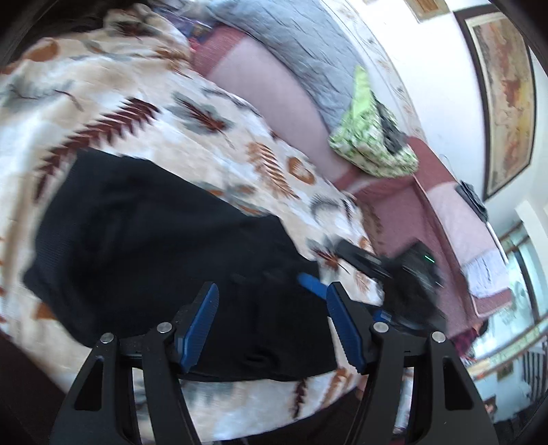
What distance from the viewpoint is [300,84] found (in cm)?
55.9

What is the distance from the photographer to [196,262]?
0.650 ft

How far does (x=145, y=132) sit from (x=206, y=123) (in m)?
0.145

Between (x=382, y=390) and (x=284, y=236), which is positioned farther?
(x=284, y=236)

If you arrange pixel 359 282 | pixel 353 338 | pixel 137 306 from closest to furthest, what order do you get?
pixel 353 338 < pixel 137 306 < pixel 359 282

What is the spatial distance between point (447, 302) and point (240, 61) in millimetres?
1082

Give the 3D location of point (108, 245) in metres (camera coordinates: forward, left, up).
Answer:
(0.117, 0.118, -0.012)

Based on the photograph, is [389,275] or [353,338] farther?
[389,275]

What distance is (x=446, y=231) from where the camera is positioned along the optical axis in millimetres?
619

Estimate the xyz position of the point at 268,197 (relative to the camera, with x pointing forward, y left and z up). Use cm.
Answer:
(38.6, 0.8, 6.0)

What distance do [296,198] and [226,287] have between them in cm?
31.1

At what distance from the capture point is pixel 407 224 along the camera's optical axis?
80.0 centimetres

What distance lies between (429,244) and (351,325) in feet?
2.855

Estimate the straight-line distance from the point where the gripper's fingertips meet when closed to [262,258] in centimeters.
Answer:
15.0

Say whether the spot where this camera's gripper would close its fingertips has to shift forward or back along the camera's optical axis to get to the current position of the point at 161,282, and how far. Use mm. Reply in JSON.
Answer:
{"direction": "forward", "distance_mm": 22}

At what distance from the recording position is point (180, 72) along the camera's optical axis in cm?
35.7

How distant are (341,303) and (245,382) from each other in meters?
0.160

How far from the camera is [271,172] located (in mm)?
441

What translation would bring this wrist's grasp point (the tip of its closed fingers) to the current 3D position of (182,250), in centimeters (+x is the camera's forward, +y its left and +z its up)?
(5.6, 8.5, 1.5)

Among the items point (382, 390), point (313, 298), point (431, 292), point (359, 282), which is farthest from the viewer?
point (359, 282)

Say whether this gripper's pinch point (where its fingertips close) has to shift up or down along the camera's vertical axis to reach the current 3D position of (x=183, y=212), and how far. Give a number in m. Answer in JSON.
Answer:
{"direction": "up", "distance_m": 0.052}

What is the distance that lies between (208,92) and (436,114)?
1.207 m

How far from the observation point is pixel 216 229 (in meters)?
0.225

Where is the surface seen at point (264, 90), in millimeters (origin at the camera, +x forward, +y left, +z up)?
(538, 25, 422)

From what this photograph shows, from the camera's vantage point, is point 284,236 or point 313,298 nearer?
point 313,298

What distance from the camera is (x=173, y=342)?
0.065m

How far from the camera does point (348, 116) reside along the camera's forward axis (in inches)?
23.71
